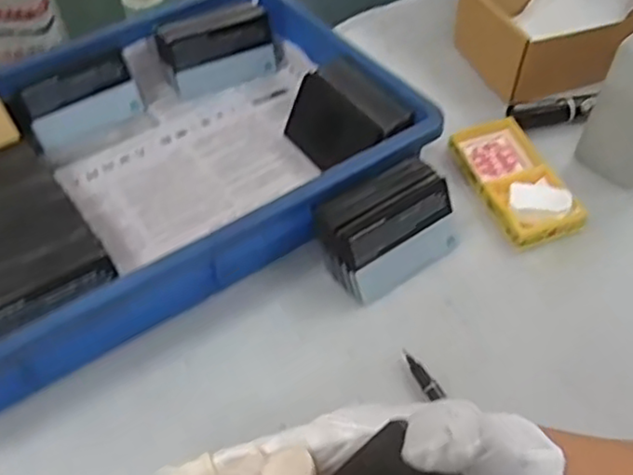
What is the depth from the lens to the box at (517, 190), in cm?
49.3
